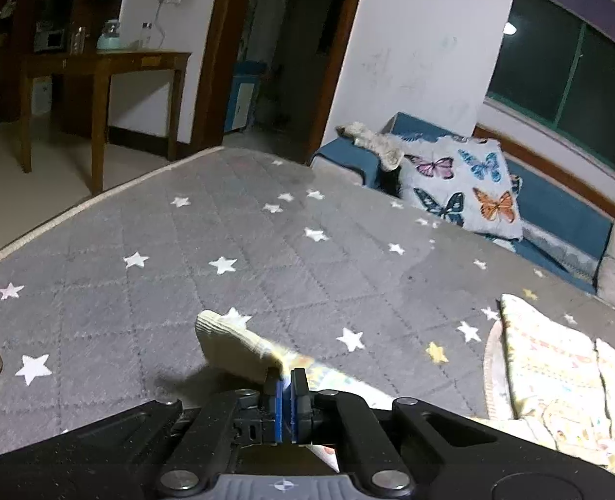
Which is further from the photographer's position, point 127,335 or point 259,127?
point 259,127

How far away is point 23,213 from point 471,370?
2.017m

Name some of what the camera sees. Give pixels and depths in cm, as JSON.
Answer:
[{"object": "butterfly cushion", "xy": [463, 190], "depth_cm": 142.5}, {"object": "pale patterned garment", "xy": [565, 375], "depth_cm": 29.7}, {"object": "grey star-print mattress", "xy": [235, 239], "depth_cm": 35.0}]

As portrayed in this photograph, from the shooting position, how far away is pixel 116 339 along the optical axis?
0.680 ft

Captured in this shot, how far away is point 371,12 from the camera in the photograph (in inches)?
63.72

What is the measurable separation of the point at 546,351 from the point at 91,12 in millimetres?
3288

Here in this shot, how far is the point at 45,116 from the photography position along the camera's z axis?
290.3 centimetres

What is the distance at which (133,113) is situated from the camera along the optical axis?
2289 millimetres

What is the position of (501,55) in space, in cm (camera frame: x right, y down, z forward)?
(137.4, -140.5, 199.5)

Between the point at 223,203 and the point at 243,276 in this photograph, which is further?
the point at 223,203

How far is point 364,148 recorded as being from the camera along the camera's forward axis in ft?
4.517

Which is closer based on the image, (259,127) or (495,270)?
(495,270)

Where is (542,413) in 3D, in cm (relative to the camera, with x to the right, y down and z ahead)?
(20.9, 13.5, 24.0)

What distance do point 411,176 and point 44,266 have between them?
1405mm

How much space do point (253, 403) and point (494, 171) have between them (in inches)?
66.14

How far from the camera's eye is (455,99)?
1716mm

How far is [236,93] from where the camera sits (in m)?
2.886

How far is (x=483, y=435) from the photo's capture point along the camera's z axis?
0.071 metres
